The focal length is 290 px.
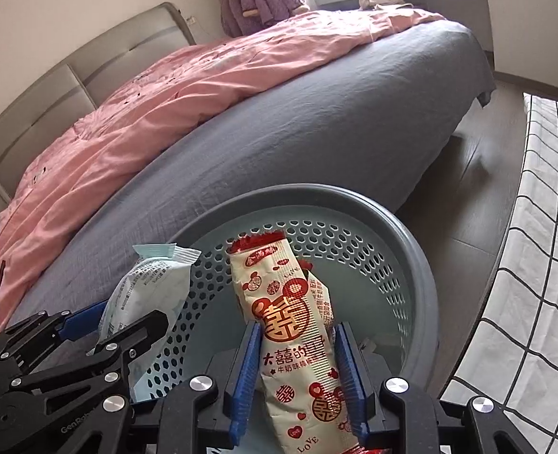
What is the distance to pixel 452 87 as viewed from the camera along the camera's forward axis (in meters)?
0.601

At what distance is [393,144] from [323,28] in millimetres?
383

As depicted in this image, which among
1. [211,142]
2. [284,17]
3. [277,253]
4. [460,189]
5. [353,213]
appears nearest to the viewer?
[277,253]

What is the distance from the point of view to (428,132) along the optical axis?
22.16 inches

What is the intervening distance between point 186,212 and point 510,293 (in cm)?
31.6

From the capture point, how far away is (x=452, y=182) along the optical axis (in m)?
0.843

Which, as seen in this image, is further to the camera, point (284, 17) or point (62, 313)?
point (284, 17)

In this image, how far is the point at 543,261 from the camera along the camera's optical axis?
5.58 inches

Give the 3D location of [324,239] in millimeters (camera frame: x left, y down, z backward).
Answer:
(-46, 12, -292)

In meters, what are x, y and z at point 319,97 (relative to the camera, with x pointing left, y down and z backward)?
(-0.059, -0.199, -0.413)

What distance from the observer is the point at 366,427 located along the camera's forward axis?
0.061 metres

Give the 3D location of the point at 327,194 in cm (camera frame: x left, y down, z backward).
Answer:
(-4.1, -2.8, -25.1)

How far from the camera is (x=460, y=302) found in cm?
57.4

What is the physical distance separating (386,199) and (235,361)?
1.568 feet

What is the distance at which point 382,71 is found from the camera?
462mm

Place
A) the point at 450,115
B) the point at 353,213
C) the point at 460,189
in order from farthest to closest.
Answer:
the point at 460,189 > the point at 450,115 > the point at 353,213

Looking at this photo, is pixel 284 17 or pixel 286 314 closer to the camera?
pixel 286 314

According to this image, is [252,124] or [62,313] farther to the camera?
[252,124]

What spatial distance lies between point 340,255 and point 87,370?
0.804 ft

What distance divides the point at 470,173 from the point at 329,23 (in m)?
0.670

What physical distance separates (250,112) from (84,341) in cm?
37.1

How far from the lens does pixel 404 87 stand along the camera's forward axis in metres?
0.474

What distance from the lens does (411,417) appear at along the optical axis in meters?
0.056
